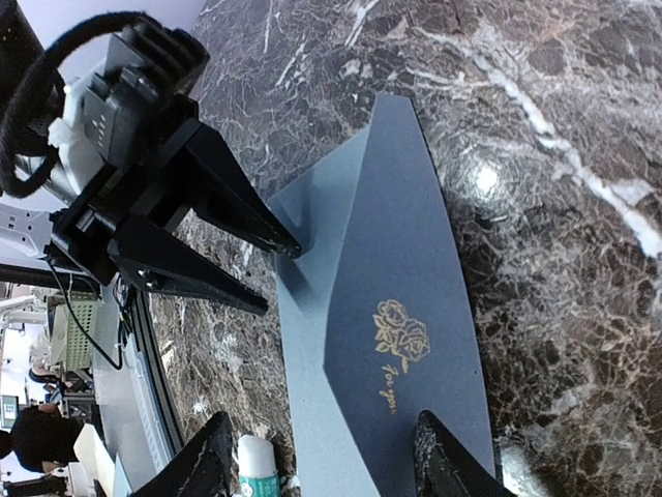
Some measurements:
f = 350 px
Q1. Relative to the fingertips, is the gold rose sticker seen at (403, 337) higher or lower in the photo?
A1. higher

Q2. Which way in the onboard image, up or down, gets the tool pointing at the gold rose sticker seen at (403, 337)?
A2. up

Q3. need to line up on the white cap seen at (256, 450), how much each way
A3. left 38 millimetres, down 91 millimetres

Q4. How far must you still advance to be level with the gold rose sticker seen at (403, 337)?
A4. 25 millimetres

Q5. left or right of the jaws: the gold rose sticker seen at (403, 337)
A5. right

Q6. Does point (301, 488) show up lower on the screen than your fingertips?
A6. yes

